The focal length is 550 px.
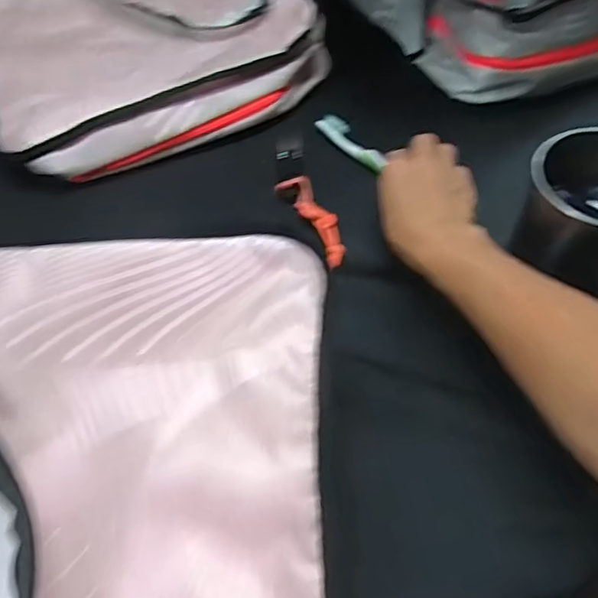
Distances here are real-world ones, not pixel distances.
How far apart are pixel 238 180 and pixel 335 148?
0.333ft

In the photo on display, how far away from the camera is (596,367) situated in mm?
278

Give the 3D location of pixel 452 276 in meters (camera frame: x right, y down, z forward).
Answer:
(0.105, -0.015, 0.374)

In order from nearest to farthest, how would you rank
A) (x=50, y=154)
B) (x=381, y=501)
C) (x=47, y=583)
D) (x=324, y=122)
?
(x=47, y=583) < (x=381, y=501) < (x=50, y=154) < (x=324, y=122)

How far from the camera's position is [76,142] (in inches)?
19.78

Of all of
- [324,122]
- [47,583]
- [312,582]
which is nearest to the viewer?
[312,582]

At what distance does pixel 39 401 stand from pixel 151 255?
0.12 meters

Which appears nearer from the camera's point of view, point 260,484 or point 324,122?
point 260,484

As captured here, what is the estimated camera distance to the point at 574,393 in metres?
0.29

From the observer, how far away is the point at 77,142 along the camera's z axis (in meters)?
0.50

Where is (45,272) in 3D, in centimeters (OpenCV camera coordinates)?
(-18.0, -1.9, 38.8)

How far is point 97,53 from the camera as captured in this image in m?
0.61

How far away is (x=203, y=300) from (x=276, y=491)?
137mm

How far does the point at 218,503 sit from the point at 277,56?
1.448 feet

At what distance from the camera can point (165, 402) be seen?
0.34 metres

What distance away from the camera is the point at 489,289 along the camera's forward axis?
350mm

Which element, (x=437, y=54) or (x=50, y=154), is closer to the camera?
(x=50, y=154)

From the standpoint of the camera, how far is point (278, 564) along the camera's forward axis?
27.8 cm

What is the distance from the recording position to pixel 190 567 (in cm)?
29.1

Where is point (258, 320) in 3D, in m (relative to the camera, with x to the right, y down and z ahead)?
(-0.025, 0.013, 0.343)

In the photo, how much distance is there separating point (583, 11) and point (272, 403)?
0.49m

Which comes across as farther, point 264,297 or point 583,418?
point 264,297

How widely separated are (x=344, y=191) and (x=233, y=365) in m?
0.24
